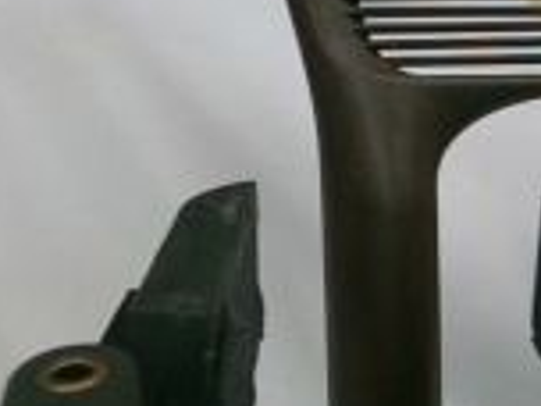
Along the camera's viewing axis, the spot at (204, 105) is 34 cm out.
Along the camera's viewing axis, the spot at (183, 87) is 35 cm out.
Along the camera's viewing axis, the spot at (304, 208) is 30 cm out.
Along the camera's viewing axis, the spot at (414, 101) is 9 cm out.
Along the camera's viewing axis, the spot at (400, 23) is 10 cm out.
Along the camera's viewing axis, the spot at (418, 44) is 9 cm out.
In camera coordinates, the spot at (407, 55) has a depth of 10 cm.
